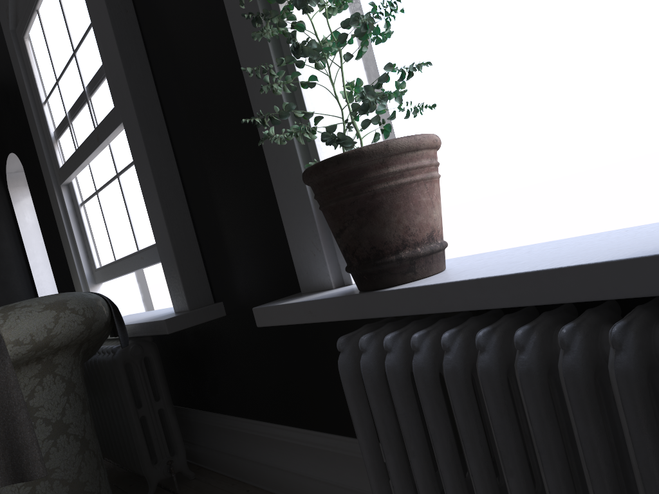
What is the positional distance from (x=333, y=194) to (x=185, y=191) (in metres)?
1.51

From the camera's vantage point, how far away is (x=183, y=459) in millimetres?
3058

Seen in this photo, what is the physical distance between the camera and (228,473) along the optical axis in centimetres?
298

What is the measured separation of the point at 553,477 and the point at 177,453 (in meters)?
2.45

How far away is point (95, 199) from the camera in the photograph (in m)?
3.67

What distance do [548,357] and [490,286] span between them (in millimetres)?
178

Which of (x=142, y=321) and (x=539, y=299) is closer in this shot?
(x=539, y=299)

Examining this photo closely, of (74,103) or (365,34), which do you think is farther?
(74,103)

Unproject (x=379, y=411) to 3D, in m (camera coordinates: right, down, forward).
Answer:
(0.12, 0.37, 1.36)

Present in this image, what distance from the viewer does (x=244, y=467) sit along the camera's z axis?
2.82m

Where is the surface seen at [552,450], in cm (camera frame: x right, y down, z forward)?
(40, 34, 102)

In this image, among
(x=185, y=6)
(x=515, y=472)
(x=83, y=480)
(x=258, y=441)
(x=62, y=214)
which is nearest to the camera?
(x=515, y=472)

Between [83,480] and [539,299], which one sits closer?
[539,299]

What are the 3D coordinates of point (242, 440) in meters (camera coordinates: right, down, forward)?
(-0.43, 0.90, 2.81)

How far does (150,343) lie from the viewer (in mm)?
3040

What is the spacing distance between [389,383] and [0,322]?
135 cm

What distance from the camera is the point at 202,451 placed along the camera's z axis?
3204mm

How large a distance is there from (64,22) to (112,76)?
0.82 m

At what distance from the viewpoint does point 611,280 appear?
951mm

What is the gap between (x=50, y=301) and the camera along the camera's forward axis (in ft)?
6.68

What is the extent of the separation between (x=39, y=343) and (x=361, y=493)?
1262mm

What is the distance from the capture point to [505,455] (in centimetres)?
109

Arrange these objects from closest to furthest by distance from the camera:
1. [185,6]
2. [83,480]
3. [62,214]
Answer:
1. [83,480]
2. [185,6]
3. [62,214]
